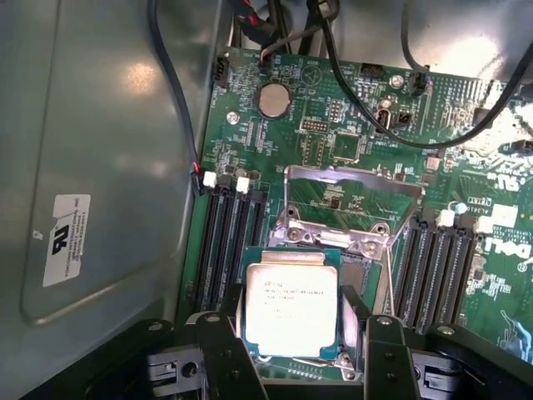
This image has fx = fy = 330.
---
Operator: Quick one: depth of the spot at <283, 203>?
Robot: approximately 20.7 cm
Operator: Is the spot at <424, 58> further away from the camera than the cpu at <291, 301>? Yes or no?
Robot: yes
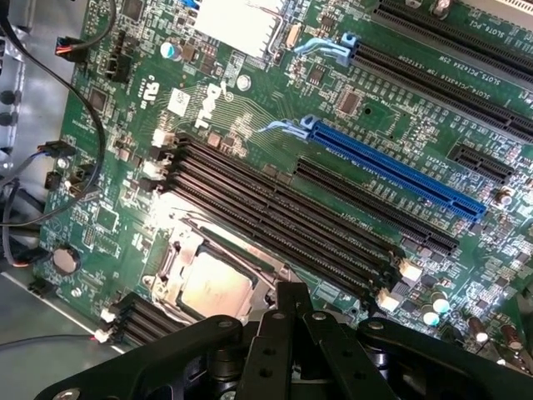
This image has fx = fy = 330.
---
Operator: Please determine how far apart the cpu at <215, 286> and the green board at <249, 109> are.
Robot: approximately 11.0 cm
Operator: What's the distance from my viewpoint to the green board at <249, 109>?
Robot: approximately 18.1 cm
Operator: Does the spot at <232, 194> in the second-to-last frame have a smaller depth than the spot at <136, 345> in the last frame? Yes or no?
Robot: yes
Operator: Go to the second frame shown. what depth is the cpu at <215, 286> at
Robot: approximately 20.7 cm
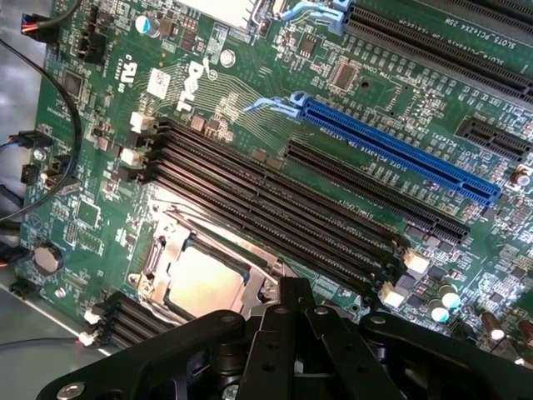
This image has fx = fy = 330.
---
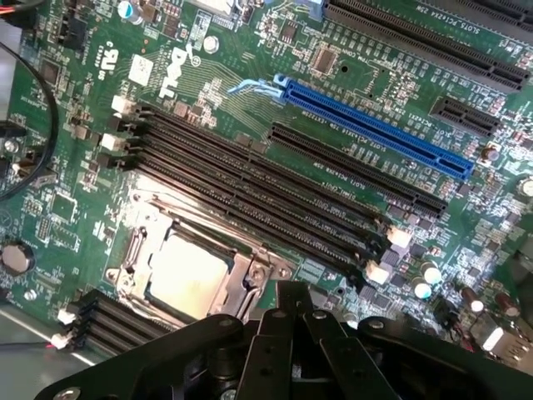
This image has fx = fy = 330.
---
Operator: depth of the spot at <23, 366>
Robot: approximately 20.0 cm
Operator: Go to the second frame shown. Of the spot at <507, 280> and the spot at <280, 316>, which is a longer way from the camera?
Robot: the spot at <507, 280>
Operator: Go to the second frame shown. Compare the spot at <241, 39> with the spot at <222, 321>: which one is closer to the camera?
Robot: the spot at <222, 321>
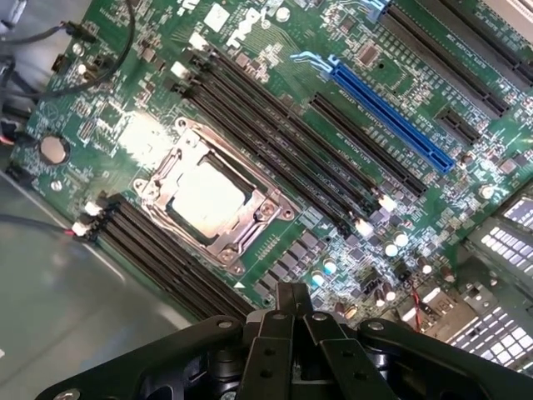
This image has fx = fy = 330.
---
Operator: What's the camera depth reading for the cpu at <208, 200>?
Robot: approximately 22.5 cm
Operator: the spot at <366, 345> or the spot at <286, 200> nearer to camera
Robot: the spot at <366, 345>
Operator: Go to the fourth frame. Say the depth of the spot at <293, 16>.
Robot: approximately 15.4 cm
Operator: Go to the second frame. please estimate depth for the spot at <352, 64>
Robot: approximately 15.6 cm
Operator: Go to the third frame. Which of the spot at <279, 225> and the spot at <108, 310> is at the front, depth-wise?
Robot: the spot at <279, 225>
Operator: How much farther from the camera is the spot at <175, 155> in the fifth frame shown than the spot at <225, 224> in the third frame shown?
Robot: 4.0 cm
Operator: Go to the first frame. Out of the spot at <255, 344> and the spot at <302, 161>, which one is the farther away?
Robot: the spot at <302, 161>
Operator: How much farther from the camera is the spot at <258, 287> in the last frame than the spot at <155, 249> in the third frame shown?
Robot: 3.7 cm
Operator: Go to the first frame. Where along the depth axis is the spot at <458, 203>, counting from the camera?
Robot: approximately 19.0 cm
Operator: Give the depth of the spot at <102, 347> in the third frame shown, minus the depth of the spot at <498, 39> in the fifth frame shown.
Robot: 5.7 cm
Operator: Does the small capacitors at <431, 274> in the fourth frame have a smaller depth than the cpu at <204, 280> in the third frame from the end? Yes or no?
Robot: yes
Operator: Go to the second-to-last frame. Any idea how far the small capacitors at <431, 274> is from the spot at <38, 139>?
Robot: approximately 23.4 cm
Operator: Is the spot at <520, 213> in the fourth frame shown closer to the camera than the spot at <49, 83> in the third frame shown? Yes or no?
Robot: yes
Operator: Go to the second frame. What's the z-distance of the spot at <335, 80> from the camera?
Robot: approximately 16.5 cm
